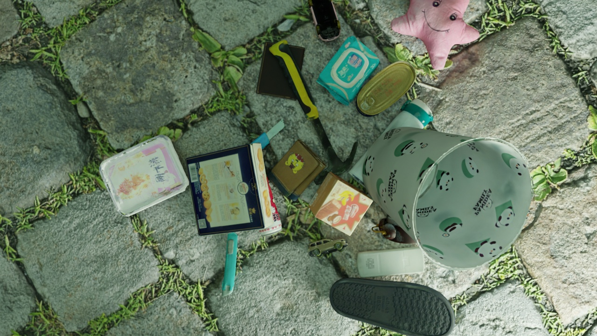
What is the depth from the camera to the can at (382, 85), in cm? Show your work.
Edge pixels: (358, 110), (412, 66)
Actual size across the view ≈ 15.7 cm
Size in the image = √((412 - 358)² + (110 - 66)²) = 70 px
Focal length ≈ 430 px
Depth = focal length · actual size / size in the image = 430 · 15.7 / 70 = 96.4 cm
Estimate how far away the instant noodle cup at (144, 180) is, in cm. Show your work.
Edge pixels: (107, 190), (179, 158)
Actual size across the view ≈ 17.8 cm
Size in the image = √((179 - 107)² + (190 - 158)²) = 79 px
Depth = focal length · actual size / size in the image = 430 · 17.8 / 79 = 96.9 cm
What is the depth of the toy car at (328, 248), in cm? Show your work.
Edge pixels: (308, 250), (347, 243)
Actual size across the view ≈ 8.9 cm
Size in the image = √((347 - 308)² + (250 - 243)²) = 40 px
Depth = focal length · actual size / size in the image = 430 · 8.9 / 40 = 95.7 cm
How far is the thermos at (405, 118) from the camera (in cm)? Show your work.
Edge pixels: (353, 177), (426, 104)
Actual size across the view ≈ 22.9 cm
Size in the image = √((426 - 353)² + (177 - 104)²) = 103 px
Depth = focal length · actual size / size in the image = 430 · 22.9 / 103 = 95.6 cm
